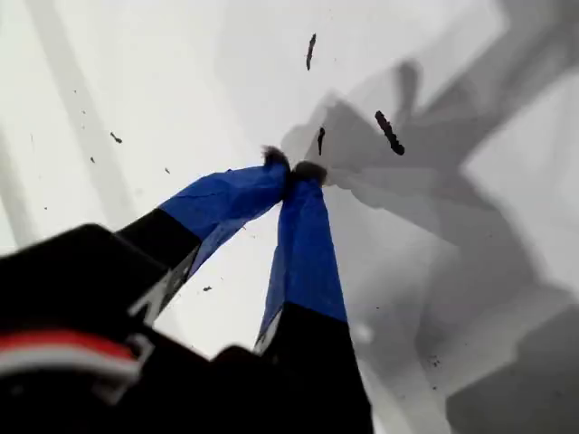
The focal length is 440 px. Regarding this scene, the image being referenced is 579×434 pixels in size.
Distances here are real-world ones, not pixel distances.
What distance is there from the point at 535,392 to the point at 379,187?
7.9cm

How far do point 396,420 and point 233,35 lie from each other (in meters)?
0.159

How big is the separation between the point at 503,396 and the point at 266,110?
0.413 feet

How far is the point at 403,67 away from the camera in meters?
0.130

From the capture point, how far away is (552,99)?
0.364 ft

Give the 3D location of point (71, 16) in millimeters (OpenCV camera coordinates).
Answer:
(-105, -98, 219)

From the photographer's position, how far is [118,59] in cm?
20.7

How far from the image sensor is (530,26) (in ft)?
0.357

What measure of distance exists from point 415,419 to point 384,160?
0.099m

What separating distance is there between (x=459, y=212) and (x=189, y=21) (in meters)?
0.123

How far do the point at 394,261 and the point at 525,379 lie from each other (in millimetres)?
52

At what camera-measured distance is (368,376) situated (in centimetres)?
17.6

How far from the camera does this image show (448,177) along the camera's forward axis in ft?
0.435

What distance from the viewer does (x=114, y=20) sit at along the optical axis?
0.200 meters

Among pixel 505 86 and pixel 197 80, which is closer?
pixel 505 86

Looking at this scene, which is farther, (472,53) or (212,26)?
(212,26)

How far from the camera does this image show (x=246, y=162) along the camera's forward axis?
17.8cm

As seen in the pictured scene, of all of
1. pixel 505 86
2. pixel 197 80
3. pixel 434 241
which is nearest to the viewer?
pixel 505 86

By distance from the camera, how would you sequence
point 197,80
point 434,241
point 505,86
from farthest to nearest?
point 197,80 → point 434,241 → point 505,86

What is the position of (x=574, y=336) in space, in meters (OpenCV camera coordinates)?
(0.080, 0.034, 0.125)

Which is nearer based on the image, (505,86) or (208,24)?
(505,86)

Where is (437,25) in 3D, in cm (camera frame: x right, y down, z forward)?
(4.1, -5.2, 12.1)

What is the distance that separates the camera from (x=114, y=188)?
0.801 ft
